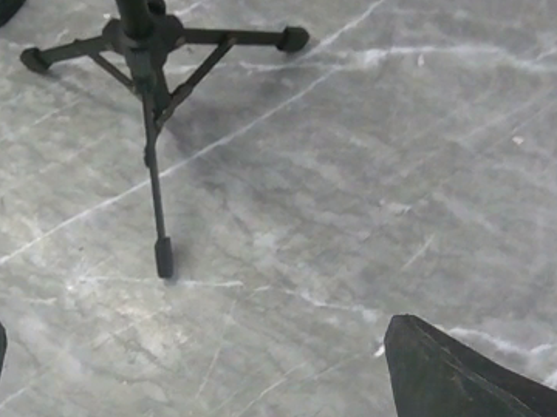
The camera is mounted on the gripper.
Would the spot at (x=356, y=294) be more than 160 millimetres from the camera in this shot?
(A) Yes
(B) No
(A) Yes
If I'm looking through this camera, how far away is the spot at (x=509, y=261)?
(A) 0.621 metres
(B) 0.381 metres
(B) 0.381 metres
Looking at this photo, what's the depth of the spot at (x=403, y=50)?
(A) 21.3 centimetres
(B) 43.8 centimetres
(B) 43.8 centimetres
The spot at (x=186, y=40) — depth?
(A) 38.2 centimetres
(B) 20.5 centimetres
(A) 38.2 centimetres
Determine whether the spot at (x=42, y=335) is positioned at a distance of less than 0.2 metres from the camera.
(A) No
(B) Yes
(A) No
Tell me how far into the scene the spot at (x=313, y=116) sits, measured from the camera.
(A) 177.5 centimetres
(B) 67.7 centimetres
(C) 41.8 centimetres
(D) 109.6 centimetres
(C) 41.8 centimetres
